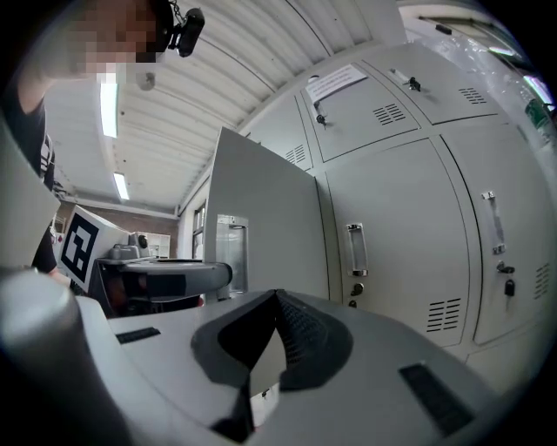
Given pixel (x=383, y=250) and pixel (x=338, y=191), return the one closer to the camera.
pixel (x=383, y=250)

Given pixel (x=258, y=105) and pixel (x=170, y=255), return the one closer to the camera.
pixel (x=258, y=105)

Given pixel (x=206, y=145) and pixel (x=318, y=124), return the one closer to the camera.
pixel (x=318, y=124)

